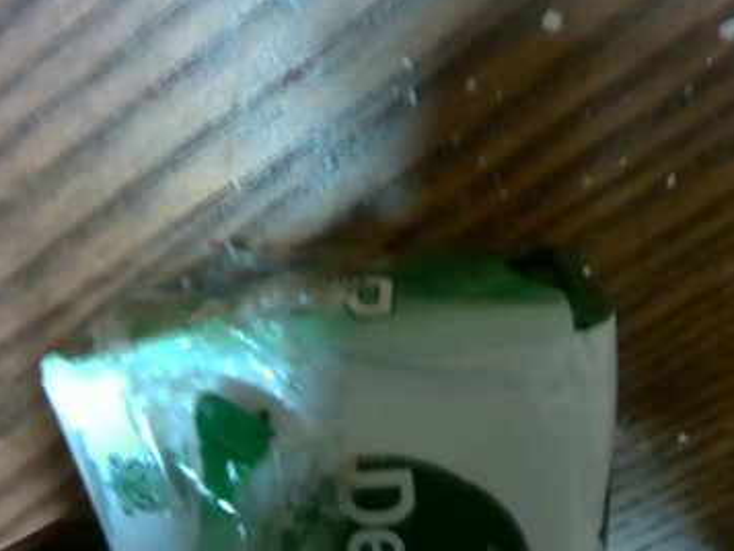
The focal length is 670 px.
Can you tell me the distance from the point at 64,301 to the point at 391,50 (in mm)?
54

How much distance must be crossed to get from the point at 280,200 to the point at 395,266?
1.7 cm

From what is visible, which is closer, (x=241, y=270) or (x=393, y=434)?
(x=393, y=434)

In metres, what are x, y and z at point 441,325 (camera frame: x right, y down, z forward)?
(0.007, 0.005, 0.059)

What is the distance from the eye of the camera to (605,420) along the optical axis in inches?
2.37

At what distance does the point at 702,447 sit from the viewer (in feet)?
0.28

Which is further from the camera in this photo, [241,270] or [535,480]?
[241,270]

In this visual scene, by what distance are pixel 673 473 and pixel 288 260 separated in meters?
0.06

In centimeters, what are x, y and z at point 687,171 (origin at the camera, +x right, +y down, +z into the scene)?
(3.8, -1.2, 7.6)

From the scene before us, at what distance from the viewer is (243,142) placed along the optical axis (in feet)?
0.27

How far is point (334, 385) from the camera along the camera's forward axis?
0.06 m

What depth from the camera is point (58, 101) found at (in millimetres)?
83

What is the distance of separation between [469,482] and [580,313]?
0.02 metres

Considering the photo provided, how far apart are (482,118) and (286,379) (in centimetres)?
3.8

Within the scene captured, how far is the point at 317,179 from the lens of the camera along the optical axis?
0.08 meters

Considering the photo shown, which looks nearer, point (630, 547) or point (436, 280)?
point (436, 280)

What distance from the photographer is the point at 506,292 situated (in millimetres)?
62

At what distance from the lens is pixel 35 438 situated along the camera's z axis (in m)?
0.10

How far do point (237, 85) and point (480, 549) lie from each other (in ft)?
0.19

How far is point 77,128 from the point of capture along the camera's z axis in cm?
8.3

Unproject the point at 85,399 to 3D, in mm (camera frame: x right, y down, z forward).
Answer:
(-27, 12, 65)
